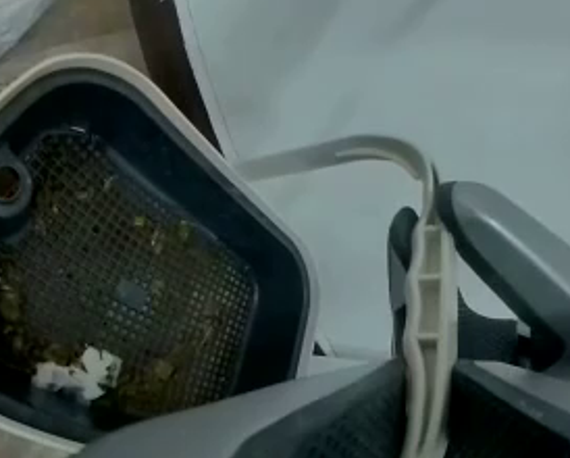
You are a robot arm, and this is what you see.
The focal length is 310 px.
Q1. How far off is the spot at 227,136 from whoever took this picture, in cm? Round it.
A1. 41 centimeters.

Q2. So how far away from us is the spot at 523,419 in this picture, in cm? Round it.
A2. 6 centimeters.

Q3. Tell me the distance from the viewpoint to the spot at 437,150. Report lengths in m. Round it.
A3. 0.28 meters.

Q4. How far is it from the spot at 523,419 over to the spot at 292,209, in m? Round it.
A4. 0.38 meters.

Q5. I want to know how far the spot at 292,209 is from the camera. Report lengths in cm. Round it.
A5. 43 centimeters.

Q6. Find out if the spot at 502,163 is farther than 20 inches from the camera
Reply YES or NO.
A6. NO.

